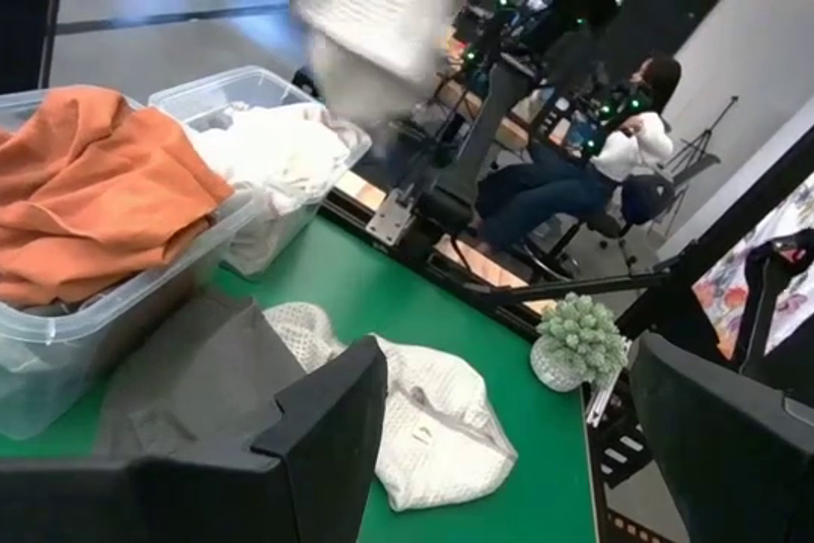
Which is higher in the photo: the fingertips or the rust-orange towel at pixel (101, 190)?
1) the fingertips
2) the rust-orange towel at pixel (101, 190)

2

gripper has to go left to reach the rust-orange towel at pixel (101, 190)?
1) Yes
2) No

1

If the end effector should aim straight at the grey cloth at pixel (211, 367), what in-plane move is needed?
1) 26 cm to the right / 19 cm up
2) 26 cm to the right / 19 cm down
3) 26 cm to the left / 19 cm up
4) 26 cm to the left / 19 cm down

4

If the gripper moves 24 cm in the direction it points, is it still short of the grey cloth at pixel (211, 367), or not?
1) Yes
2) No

1

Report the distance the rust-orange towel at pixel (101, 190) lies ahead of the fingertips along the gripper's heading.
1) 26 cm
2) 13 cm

1

